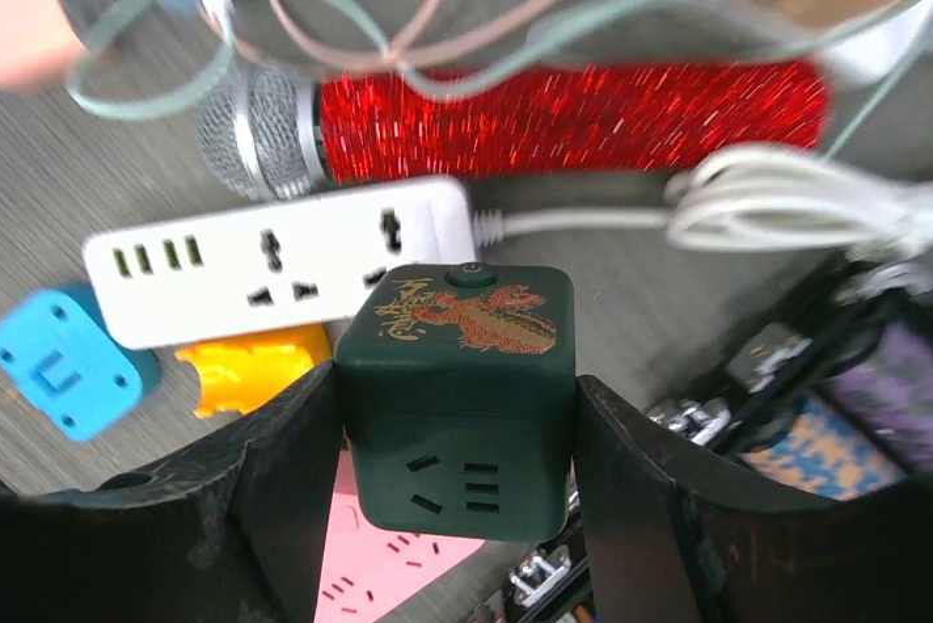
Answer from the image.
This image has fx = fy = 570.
Q: Given the pink charger at (380, 564), is the blue charger at (84, 379) left or right of it in the image?
A: Left.
Q: Measured from the camera's view, what's the offset of the white power strip at (277, 265) from the blue charger at (84, 379) in left/right, up/down and forward/back? In millimeters, please.
A: 101 mm right / 50 mm up / 31 mm back.
Q: Determine whether the white power strip is down or up from the pink charger at (380, 564) in the image.
A: Up.
Q: Is the white power strip thinner than 37 mm across?
A: No.
